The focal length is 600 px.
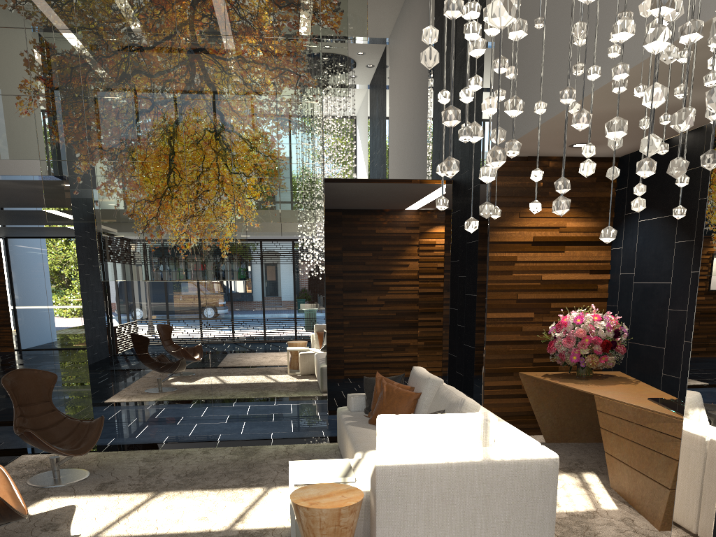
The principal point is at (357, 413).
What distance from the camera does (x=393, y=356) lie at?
10.5m

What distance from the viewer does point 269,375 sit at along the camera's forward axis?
736 cm

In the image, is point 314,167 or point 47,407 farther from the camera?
point 314,167

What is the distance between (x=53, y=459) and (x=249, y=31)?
14.3ft

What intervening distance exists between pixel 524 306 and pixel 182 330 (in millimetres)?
3896

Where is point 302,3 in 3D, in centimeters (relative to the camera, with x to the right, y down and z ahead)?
(-53, -390, 573)

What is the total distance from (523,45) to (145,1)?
347 centimetres

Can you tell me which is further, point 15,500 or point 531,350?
point 531,350

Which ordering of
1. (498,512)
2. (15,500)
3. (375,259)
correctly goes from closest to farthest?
(498,512) → (15,500) → (375,259)

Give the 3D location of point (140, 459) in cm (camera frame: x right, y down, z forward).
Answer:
(-205, 44, 568)

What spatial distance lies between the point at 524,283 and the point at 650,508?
110 inches

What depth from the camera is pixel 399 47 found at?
22.2 ft

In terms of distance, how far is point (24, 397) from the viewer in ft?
16.8

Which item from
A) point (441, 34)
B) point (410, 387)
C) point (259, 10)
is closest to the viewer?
point (410, 387)

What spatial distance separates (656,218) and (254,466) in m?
4.22

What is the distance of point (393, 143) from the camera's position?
696 cm

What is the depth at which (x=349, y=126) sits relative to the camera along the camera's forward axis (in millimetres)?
6869

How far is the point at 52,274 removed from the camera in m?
15.3

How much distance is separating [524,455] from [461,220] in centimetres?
425

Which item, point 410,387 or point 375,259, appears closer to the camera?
point 410,387

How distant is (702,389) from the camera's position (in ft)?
9.63

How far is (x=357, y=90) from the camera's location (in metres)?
6.80

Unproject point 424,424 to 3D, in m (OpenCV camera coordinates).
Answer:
(0.38, 0.06, 3.43)
